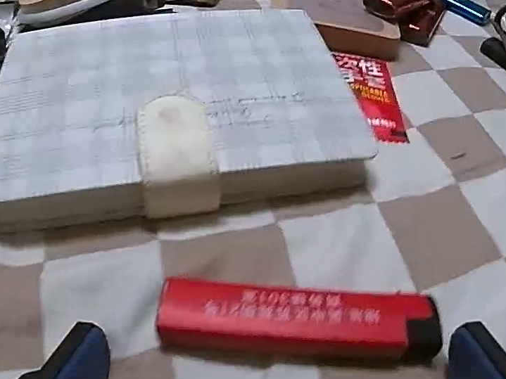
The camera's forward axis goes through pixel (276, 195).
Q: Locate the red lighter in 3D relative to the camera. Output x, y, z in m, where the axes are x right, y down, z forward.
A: (0.006, 0.030, 0.111)
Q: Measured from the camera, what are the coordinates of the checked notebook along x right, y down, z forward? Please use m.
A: (-0.036, -0.036, 0.150)
